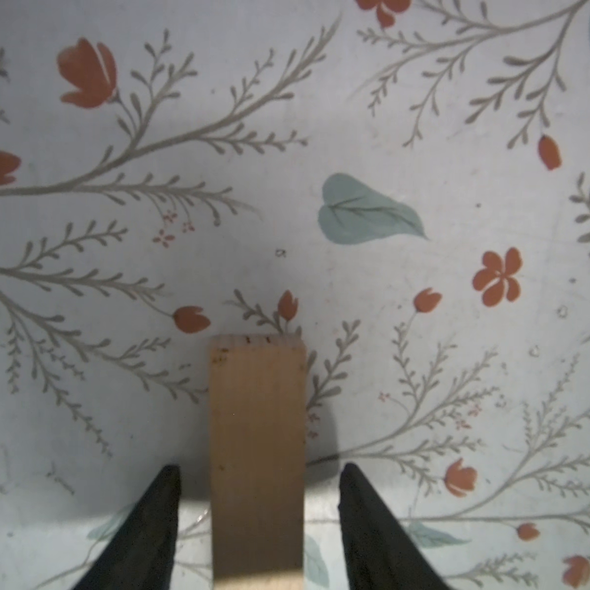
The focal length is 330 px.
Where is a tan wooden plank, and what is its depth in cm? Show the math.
Pixel: (249, 488)
Edges: (210, 462), (304, 462)
Size in pixels = 304 - 210 = 94 px
Actual size ≈ 2.3 cm
Depth = focal length * actual size / size in pixels = 330 * 2.3 / 94 = 8.1 cm
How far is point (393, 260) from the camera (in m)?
0.10
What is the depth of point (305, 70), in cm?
8.8
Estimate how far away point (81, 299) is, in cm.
8.9
